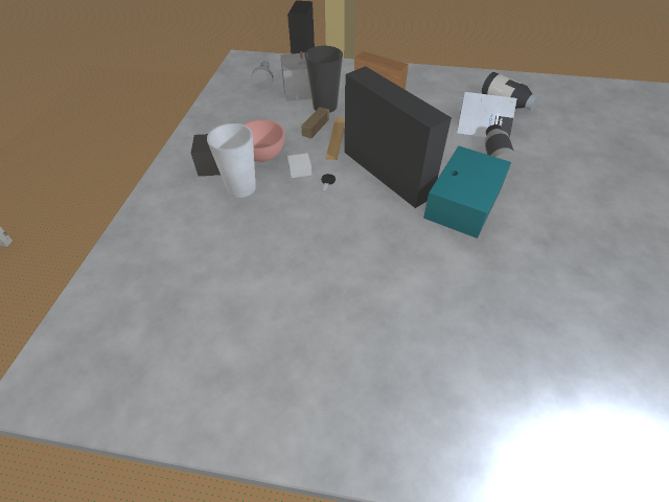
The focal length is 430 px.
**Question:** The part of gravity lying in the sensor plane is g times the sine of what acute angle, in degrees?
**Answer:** 40°.

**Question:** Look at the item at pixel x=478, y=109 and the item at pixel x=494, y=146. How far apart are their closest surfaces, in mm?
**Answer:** 12 mm.

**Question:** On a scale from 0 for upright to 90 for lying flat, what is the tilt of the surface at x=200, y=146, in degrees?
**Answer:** 89°.

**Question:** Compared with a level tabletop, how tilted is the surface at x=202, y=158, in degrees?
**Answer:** 90°.

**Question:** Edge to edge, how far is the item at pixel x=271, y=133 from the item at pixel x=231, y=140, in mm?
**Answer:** 20 mm.

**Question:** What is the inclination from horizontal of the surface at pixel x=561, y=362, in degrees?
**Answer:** 0°.

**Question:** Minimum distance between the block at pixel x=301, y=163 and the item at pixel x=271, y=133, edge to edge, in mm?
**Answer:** 18 mm.

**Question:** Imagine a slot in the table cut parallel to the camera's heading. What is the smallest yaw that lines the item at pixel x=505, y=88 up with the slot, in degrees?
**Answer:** 42°.

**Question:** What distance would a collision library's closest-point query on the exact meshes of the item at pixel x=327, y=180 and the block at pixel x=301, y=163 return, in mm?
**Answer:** 21 mm.

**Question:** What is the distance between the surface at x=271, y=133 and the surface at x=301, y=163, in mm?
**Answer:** 108 mm.

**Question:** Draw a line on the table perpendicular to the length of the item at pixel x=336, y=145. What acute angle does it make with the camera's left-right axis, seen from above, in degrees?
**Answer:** 8°.

